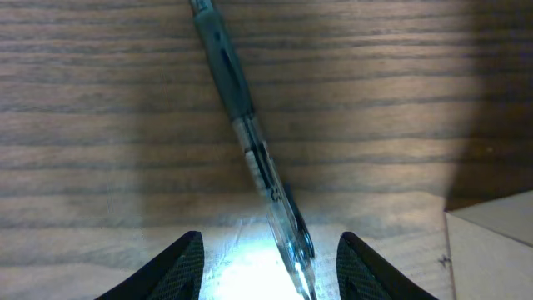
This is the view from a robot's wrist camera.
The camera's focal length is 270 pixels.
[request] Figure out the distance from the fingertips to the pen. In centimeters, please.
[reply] Approx. 2.3 centimeters.
